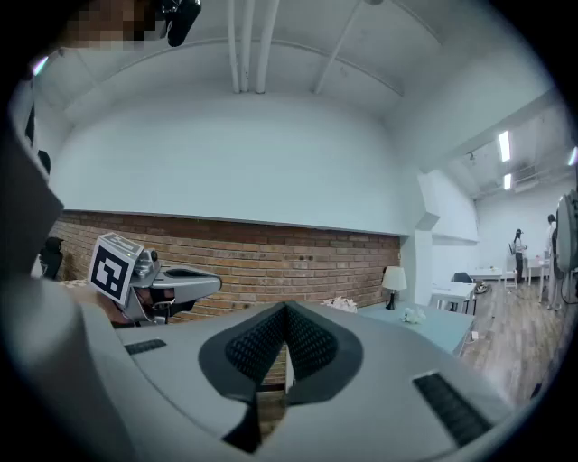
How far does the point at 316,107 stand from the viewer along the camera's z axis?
1.080 m

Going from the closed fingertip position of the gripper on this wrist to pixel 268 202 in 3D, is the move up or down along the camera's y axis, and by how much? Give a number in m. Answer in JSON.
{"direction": "up", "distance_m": 0.224}

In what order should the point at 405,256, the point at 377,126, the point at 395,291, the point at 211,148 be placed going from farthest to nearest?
the point at 377,126
the point at 405,256
the point at 395,291
the point at 211,148

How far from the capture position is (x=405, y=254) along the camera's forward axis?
1129 mm

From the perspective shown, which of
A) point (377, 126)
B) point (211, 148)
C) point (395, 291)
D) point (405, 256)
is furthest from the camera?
point (377, 126)

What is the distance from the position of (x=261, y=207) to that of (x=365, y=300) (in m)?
1.157

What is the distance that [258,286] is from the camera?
0.876 m

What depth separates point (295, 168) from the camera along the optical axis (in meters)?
0.913

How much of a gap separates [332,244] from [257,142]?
0.963 meters

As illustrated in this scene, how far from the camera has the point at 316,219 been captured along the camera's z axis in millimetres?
891

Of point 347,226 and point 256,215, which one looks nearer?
point 256,215

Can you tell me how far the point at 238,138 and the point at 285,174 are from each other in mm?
454

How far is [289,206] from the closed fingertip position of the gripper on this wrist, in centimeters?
78.4

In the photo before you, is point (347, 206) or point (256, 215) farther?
point (347, 206)

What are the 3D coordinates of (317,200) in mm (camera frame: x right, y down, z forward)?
(202, -201, 913)

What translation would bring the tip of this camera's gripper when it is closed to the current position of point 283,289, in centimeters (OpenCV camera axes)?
(-2.8, 36.4, 80.0)

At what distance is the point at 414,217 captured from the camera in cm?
103.5

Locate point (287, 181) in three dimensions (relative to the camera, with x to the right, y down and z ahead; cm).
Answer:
(-0.4, -32.4, 88.5)

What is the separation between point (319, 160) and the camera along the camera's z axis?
0.970 meters

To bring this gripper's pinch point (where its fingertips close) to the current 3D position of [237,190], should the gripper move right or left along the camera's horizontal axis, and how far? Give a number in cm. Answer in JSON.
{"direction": "left", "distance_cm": 31.3}

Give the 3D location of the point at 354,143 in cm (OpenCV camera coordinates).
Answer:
(63.6, -83.5, 110.0)

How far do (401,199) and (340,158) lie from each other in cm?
78.3

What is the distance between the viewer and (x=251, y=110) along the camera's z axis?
36.06 inches

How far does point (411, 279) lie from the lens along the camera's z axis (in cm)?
101.6

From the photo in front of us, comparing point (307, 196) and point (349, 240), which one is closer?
point (307, 196)

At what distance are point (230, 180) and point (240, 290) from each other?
0.729 metres

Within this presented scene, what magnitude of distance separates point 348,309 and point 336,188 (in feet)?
2.683
